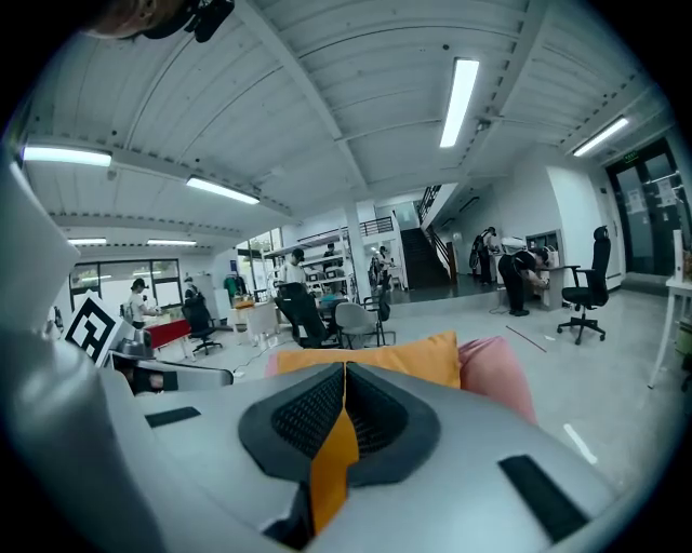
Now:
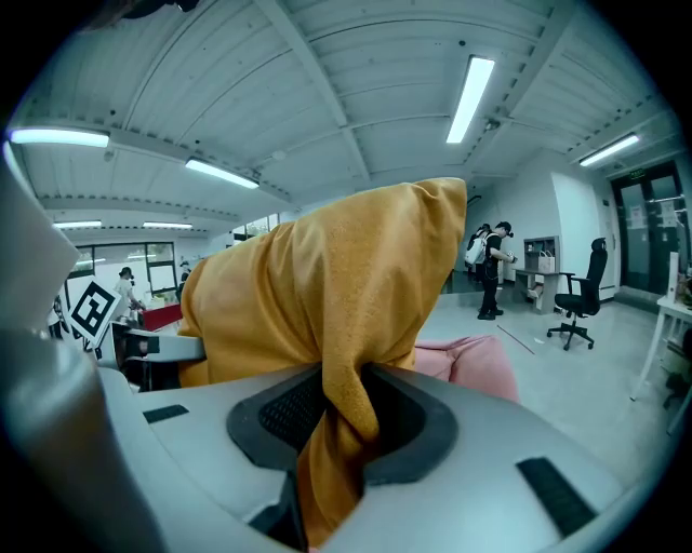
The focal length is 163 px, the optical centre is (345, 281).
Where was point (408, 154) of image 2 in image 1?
[403, 162]
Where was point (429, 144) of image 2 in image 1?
[423, 149]
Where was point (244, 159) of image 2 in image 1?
[244, 175]
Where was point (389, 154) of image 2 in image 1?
[385, 163]
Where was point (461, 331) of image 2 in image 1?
[469, 334]
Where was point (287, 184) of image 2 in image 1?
[287, 198]
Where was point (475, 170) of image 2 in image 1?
[471, 171]
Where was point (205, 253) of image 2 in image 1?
[210, 269]
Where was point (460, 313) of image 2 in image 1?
[467, 317]
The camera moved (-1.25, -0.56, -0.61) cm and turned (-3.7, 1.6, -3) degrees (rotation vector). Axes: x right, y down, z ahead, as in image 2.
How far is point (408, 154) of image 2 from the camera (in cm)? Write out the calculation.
Same point in image 1: (403, 162)
Lens distortion: too large to triangulate
Depth ~ 231.2 cm
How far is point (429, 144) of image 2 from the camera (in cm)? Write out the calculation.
Same point in image 1: (423, 149)
Lens distortion: too large to triangulate
Depth ~ 196.5 cm
